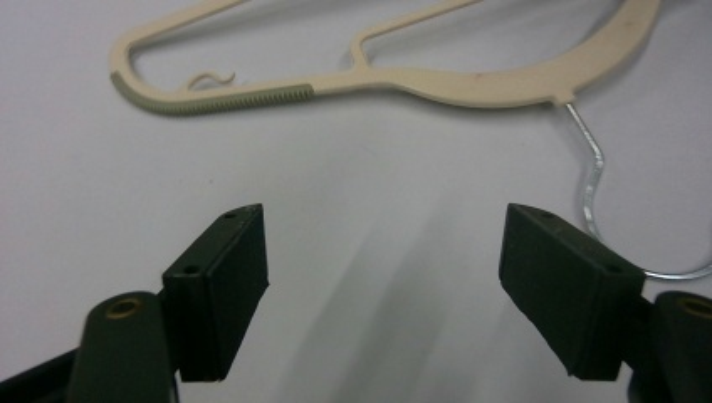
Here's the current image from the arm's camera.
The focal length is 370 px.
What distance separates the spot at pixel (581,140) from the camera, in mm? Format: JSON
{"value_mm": 151}

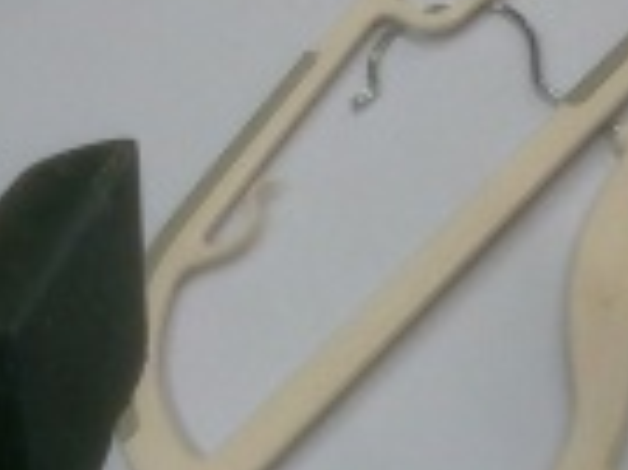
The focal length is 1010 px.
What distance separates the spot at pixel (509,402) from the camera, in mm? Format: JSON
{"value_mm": 218}

